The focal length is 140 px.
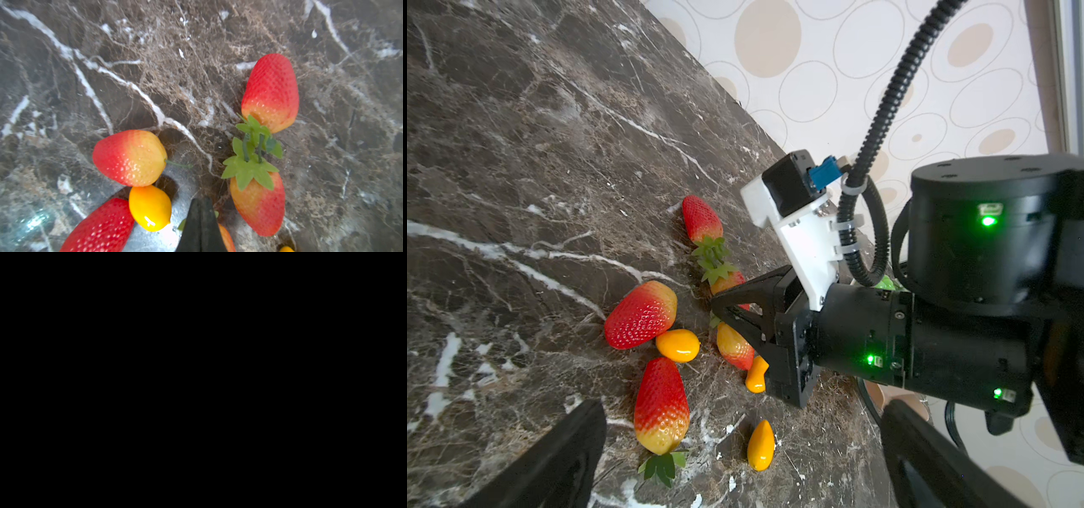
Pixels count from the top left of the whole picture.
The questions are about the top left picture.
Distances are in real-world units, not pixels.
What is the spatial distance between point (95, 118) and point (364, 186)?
9.89 inches

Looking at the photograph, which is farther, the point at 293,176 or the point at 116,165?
the point at 293,176

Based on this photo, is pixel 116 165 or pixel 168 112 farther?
pixel 168 112

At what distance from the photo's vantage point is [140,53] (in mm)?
126

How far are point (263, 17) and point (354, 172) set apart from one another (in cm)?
15.6

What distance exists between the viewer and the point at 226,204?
0.127 metres

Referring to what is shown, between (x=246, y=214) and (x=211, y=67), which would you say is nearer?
(x=246, y=214)

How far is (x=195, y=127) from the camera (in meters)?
0.127

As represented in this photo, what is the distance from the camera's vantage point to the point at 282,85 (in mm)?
98

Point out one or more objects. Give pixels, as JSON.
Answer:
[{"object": "strawberry", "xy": [226, 240]}]

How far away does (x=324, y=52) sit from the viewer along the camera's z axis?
0.128 m

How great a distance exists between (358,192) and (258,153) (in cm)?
11.1

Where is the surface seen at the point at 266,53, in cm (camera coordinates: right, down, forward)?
(5.9, -6.0, 12.7)

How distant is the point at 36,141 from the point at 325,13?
0.282m

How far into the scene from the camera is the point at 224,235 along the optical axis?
0.109 meters

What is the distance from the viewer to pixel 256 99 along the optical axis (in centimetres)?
10.0

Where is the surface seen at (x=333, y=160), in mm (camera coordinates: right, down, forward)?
(121, 31, 129)

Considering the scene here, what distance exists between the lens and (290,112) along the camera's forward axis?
3.90 inches
